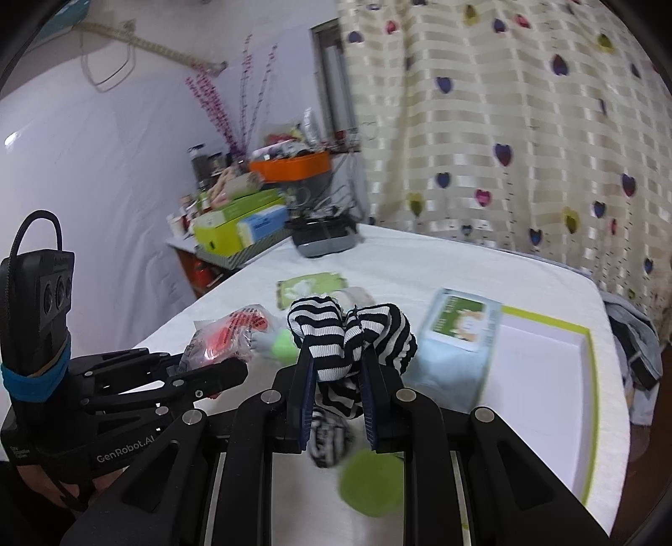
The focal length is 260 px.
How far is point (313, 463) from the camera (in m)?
0.207
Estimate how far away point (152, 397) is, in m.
0.094
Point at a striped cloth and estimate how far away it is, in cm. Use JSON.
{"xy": [349, 332], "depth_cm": 11.1}
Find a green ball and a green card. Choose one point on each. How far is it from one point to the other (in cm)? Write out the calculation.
Green ball: pixel (372, 483), depth ≈ 14.0 cm
Green card: pixel (311, 286), depth ≈ 42.2 cm
Gap across the image ≈ 14.9 cm
Depth gap = 42.2 − 14.0 = 28.2 cm
Distance = √(gap across the image² + depth gap²) = √(14.9² + 28.2²) = 31.9 cm
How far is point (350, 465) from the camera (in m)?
0.155
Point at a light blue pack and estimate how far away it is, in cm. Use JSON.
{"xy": [450, 370], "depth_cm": 21.9}
